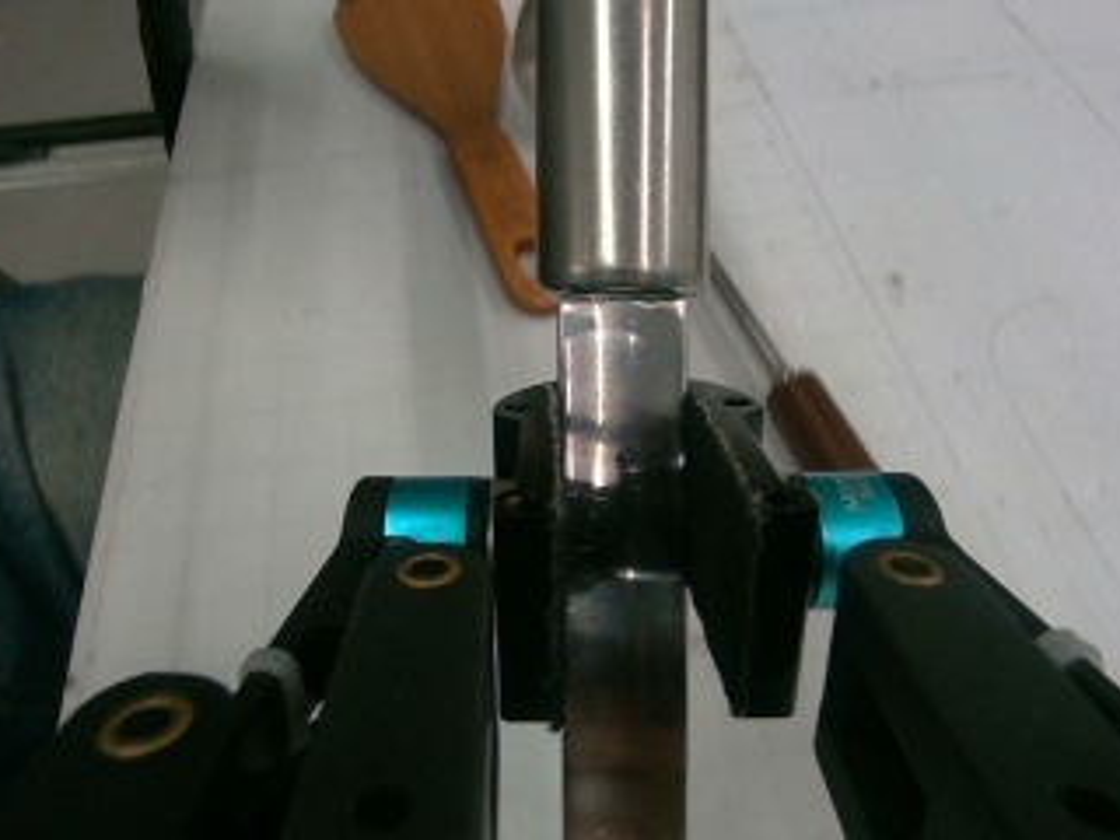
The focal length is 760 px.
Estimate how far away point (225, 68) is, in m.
0.34
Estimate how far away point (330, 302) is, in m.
0.26
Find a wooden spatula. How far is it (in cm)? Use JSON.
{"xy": [425, 43], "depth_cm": 33.8}
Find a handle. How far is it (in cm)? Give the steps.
Position in the image: (817, 435)
Edges: (791, 446), (841, 414)
Size in the image = √((841 - 791)² + (446 - 414)²) = 59 px
Actual size ≈ 1.6 cm
Depth = focal length · actual size / size in the image = 760 · 1.6 / 59 = 20.6 cm
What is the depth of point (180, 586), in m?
0.21
